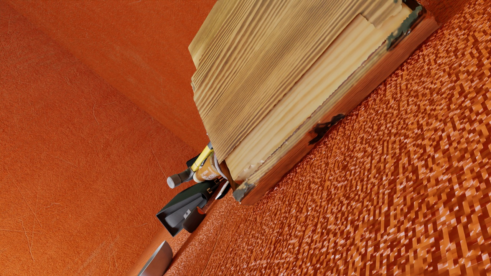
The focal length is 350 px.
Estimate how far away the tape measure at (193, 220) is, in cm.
81.6
